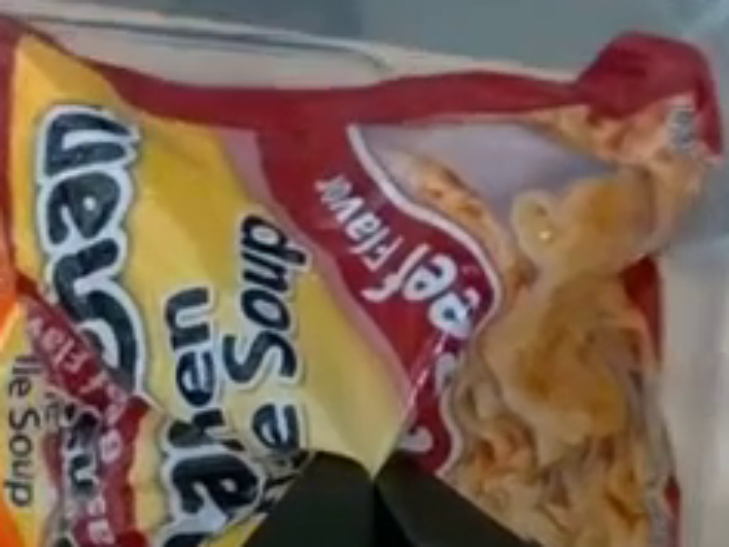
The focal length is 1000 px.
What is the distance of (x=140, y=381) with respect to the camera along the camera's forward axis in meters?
0.116

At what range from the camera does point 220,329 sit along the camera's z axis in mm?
118

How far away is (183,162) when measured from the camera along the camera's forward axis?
0.126 meters

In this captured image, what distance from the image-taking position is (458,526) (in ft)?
0.278

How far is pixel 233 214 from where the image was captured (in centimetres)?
12.4

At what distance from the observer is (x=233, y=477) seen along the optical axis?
0.114 metres

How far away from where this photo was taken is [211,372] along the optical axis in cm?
11.6

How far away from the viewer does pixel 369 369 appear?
121 millimetres

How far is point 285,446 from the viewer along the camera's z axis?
0.114m
